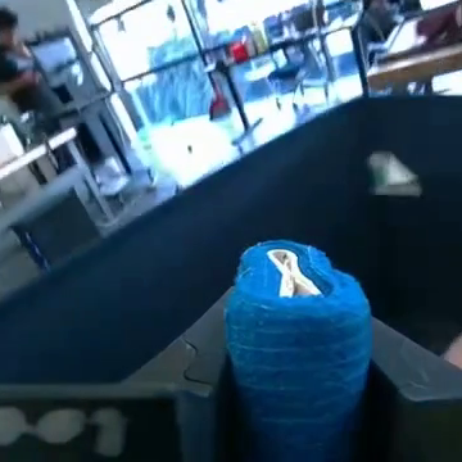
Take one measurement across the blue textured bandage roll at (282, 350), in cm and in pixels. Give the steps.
Physical size ≈ 2.4 cm
Edges: (227, 350), (371, 350)
Size in pixels = 371 - 227 = 144 px
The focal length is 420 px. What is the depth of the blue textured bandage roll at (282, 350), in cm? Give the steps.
Depth = focal length * physical size / size in pixels = 420 * 2.4 / 144 = 7.0 cm
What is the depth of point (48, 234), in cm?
308.1
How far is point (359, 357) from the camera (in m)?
0.067
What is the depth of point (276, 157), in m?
0.302
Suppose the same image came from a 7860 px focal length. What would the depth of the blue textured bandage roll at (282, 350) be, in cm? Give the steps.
Depth = focal length * physical size / size in pixels = 7860 * 2.4 / 144 = 131.0 cm
